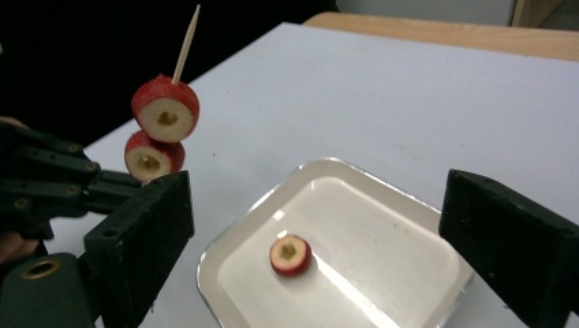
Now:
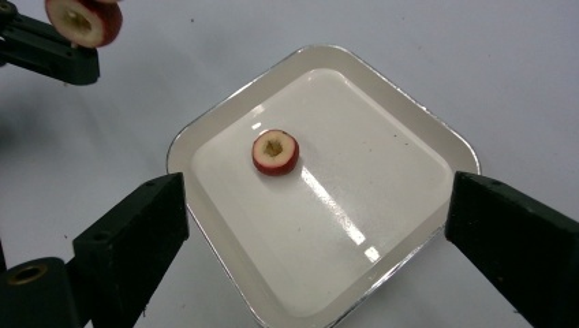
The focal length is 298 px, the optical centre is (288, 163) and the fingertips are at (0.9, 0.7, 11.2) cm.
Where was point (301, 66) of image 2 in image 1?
[303, 178]
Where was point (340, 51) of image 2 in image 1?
[334, 161]
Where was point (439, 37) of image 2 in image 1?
[414, 136]
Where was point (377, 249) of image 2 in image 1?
out of view
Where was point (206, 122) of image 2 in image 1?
[229, 237]
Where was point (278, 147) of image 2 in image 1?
[292, 250]
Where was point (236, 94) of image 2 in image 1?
[254, 209]
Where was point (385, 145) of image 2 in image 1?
[388, 235]
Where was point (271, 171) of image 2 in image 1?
[288, 273]
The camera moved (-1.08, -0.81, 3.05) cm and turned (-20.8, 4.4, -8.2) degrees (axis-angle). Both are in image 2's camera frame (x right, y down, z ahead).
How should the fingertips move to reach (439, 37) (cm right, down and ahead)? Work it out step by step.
Match in image 1: (414, 136)
Lens distortion: small
With the camera's turn undone = (414, 136) rotated by (20.8, -4.4, 8.2) degrees = (409, 40)
Parallax in x = 409 - 439 = -30 px
Pixels from centre = 409 - 288 = 121 px
Depth = (focal length × move right - pixels from centre × move ahead) / parallax = (298 × (-1.08) - 121 × 3.05) / (-30) = (-321.84 - 369.05) / (-30) = -690.89 / (-30) = 23.0 cm
Right of the camera = (x - centre x) × depth / focal length = (439 - 288) × 23.0 / 298 = 11.7 cm
Down from the camera = (y - centre y) × depth / focal length = (37 - 163) × 23.0 / 298 = -9.7 cm
Offset = (right, down, depth) - fingertips = (11.7, -9.7, 23.0) - (0.9, 0.7, 11.2) = (10.8, -10.4, 11.8) cm
Between the fingers? no
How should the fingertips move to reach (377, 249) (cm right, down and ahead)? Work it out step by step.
Match in image 1: out of view, so can't triangulate
Depth ≈ 16.5 cm
Right of the camera = (x - centre x) × depth / focal length = (377 - 288) × 16.5 / 298 = 4.9 cm
Down from the camera = (y - centre y) × depth / focal length = (249 - 163) × 16.5 / 298 = 4.8 cm
Offset = (right, down, depth) - fingertips = (4.9, 4.8, 16.5) - (0.9, 0.7, 11.2) = (4.0, 4.1, 5.3) cm
Between the fingers? no
